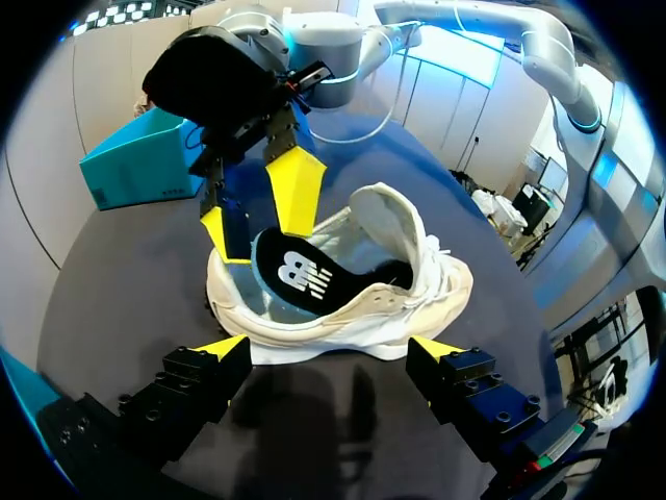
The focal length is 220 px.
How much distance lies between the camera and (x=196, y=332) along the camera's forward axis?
0.653 feet

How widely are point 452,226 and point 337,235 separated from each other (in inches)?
12.06

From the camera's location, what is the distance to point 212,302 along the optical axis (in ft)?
0.460

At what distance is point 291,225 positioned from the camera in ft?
0.339

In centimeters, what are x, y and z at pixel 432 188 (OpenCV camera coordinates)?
(24.5, -16.2, 47.3)

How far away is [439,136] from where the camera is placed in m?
1.848

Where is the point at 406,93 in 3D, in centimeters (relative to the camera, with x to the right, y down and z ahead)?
(71.0, -152.0, 156.3)

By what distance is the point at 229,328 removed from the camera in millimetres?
147

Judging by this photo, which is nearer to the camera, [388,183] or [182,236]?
[182,236]

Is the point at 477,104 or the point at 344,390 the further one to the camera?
the point at 477,104

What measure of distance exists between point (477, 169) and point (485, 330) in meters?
2.571

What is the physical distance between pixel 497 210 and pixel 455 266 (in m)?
2.311

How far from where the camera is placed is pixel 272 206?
1.134 feet

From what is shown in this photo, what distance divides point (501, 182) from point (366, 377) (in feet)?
9.911

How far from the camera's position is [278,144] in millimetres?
106

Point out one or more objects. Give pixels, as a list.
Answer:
- black insole (295,273)

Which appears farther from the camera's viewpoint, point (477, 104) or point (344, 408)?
point (477, 104)

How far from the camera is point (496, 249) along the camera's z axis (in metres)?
0.365
